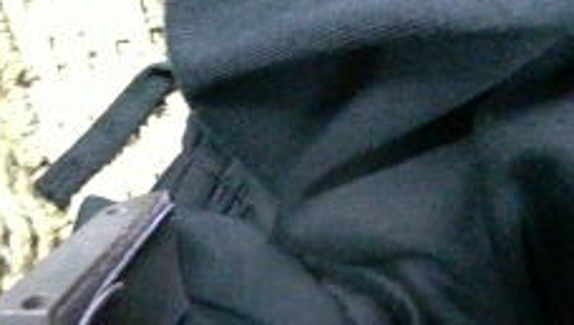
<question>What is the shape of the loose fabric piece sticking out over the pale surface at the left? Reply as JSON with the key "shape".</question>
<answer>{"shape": "long narrow strip"}</answer>
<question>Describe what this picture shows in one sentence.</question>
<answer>A crumpled dark garment or cloth with a loose strap lies on a pale, textured surface, with part of a gripper visible at the lower left.</answer>
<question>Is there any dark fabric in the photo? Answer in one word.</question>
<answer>Yes</answer>
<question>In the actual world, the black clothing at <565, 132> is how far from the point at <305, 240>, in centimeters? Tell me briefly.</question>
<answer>Looks like 4.7 cm.</answer>
